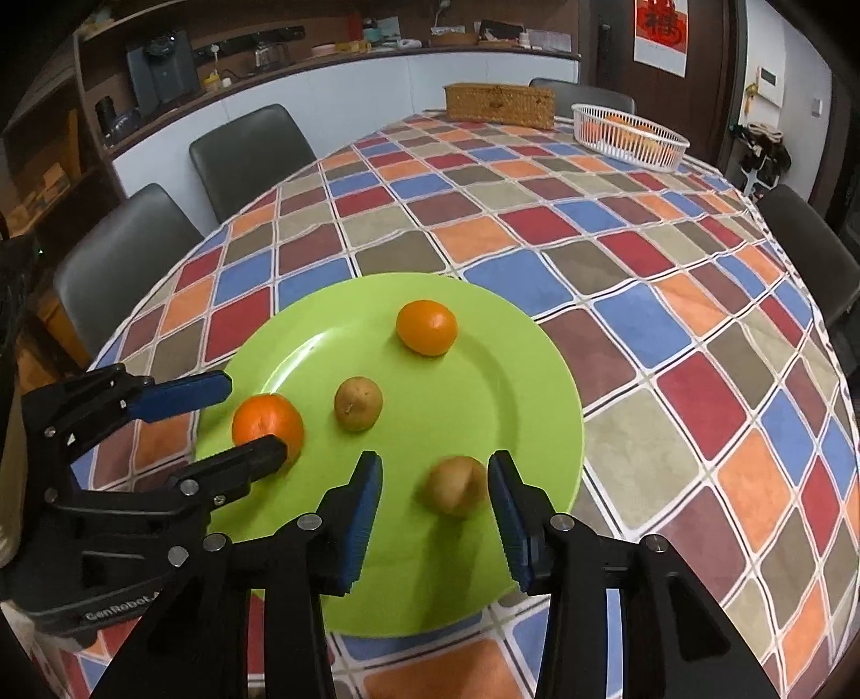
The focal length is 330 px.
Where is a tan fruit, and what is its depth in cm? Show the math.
Pixel: (359, 397)
Endpoints: (358, 376), (358, 431)
Span in the image = 431 - 376 = 55 px
Physical span: about 2.8 cm
Distance = focal length * physical span / span in the image = 330 * 2.8 / 55 = 16.8 cm
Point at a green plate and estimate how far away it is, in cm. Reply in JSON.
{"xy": [503, 389], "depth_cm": 18.0}
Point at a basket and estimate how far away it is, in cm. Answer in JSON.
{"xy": [521, 105], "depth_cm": 54.0}
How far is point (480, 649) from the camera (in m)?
0.110
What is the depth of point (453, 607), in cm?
11.0
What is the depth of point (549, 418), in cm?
16.0
